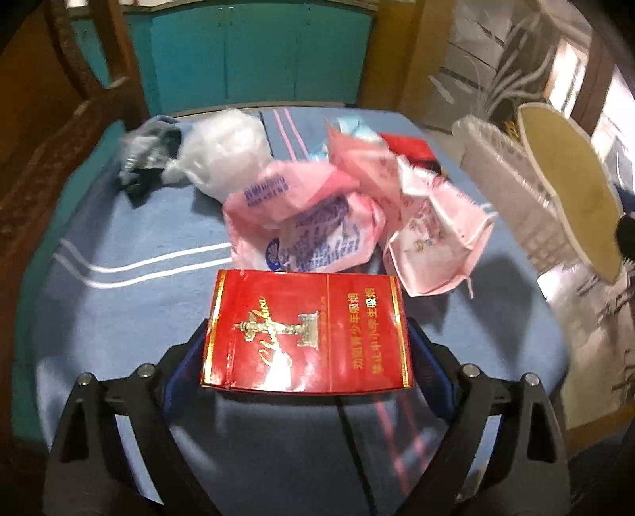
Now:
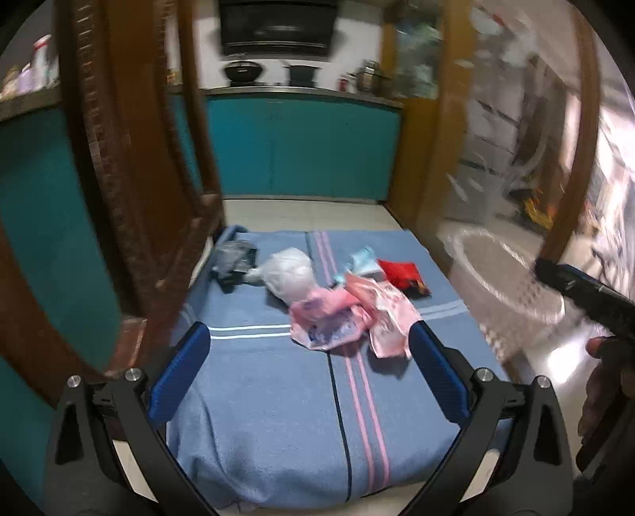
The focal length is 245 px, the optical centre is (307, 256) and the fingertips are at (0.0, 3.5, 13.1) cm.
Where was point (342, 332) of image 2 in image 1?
[332, 247]
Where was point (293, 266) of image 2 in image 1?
[229, 131]
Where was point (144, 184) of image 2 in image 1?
out of view
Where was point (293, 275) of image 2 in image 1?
[228, 147]
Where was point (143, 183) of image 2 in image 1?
out of view
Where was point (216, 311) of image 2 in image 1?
[119, 239]
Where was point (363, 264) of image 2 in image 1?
[355, 132]
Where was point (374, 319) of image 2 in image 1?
[394, 220]
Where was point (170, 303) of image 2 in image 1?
[4, 248]
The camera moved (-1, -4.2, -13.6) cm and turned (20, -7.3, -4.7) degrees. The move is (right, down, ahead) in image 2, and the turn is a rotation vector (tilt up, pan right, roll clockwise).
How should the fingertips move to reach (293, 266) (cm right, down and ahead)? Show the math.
In image 1: (229, 131)
Lens distortion: too large to triangulate
Depth by eye ≈ 29.5 cm
Right of the camera = (x - centre x) × depth / focal length = (293 - 307) × 29.5 / 245 = -1.7 cm
Down from the camera = (y - centre y) × depth / focal length = (266 - 256) × 29.5 / 245 = 1.2 cm
From the fingertips = (right, down, depth) - fingertips = (-1.7, 1.2, 29.5) - (0.0, 3.5, 13.1) = (-1.7, -2.3, 16.4) cm
If I closed now, would that point be between the fingertips? no
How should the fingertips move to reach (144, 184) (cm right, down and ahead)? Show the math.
In image 1: out of view, so can't triangulate
Depth by eye ≈ 18.1 cm
Right of the camera ≈ -15.0 cm
Down from the camera ≈ -6.6 cm
From the fingertips = (right, down, depth) - fingertips = (-15.0, -6.6, 18.1) - (0.0, 3.5, 13.1) = (-15.0, -10.1, 5.0) cm
If I closed now, would that point be between the fingertips? no
